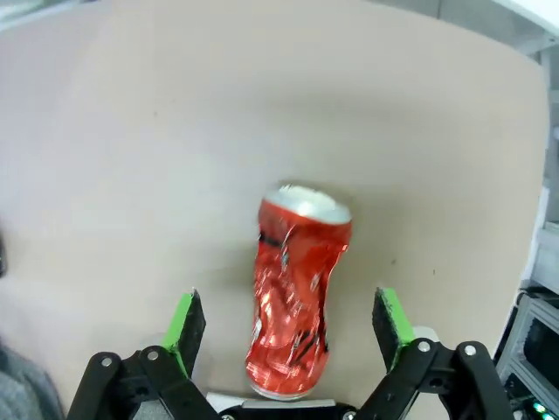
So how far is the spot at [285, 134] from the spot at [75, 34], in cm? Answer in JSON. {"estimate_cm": 19.7}
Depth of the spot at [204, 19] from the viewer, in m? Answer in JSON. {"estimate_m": 0.189}
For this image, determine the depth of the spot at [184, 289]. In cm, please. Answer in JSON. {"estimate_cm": 22.4}
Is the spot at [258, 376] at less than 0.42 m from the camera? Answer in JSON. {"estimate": true}
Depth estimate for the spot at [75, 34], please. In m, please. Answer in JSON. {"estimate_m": 0.192}
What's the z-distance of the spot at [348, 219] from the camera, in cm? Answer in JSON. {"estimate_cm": 17.5}
